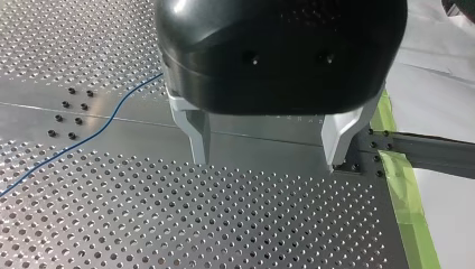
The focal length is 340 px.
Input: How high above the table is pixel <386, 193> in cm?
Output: About 0.0 cm
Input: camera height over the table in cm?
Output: About 45.8 cm
